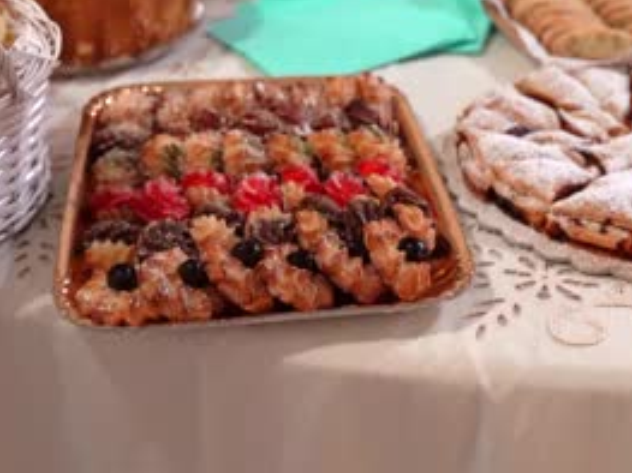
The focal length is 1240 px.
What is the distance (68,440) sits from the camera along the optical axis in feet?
2.83

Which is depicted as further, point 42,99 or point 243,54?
point 243,54

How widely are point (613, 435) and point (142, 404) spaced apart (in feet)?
1.00

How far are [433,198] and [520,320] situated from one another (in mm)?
120

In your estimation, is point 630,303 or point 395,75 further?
point 395,75

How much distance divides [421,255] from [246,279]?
115mm

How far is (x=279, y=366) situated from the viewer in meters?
0.79

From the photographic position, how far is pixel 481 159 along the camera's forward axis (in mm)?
944

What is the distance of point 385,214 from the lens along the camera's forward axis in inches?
32.6

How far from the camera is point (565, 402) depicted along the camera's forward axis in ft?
2.53

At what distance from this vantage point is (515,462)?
78 centimetres

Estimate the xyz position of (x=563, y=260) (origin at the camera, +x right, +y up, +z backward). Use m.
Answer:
(0.17, -0.02, -0.86)

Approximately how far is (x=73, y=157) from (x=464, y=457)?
16.2 inches

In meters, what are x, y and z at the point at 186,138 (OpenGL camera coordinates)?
(-0.10, 0.08, -0.97)

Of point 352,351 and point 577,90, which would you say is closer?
point 352,351

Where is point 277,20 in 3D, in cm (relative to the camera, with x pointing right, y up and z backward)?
(-4, 23, -131)

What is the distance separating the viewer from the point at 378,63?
1.21 metres

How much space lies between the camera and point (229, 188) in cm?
89

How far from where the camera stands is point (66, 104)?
3.69 ft

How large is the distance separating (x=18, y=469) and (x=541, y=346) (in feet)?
1.25

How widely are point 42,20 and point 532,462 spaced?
0.49m
